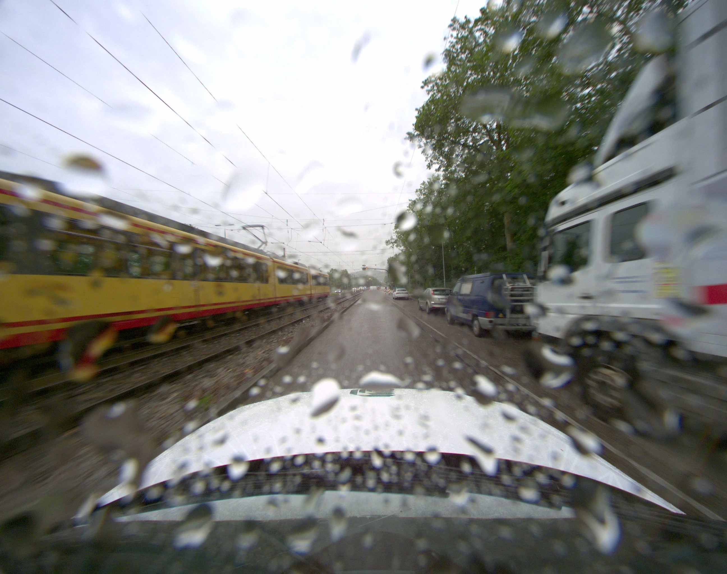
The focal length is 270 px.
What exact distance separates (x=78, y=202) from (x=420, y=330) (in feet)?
31.0

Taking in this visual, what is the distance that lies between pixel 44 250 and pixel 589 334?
9781 millimetres

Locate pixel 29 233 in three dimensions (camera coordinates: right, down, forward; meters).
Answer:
(-6.12, -0.92, 4.91)

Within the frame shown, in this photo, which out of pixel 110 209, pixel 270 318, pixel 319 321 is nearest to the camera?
pixel 110 209

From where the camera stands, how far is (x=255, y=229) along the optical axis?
17.9 meters

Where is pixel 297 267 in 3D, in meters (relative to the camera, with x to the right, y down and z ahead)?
(-5.77, -1.39, 21.96)

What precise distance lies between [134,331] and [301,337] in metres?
4.22

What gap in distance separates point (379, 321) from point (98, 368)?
29.4 ft

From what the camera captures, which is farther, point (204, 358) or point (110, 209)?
point (110, 209)

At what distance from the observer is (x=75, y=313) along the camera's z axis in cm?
556

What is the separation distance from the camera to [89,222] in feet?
19.3

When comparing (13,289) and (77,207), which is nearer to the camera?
(13,289)

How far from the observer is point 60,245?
5.48m

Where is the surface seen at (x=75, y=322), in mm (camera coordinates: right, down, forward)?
(-6014, 759, 5579)

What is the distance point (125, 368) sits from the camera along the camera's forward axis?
5.40 meters

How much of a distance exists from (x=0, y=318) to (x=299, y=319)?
28.0 ft

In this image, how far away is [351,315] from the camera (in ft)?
49.3

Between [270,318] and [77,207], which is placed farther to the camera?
[270,318]

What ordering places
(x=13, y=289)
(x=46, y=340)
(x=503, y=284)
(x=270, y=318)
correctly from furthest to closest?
(x=270, y=318) → (x=503, y=284) → (x=46, y=340) → (x=13, y=289)

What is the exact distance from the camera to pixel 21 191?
16.1 ft

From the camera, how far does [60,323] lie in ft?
17.5

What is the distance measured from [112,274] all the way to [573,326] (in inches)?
363

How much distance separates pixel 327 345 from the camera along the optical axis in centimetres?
717
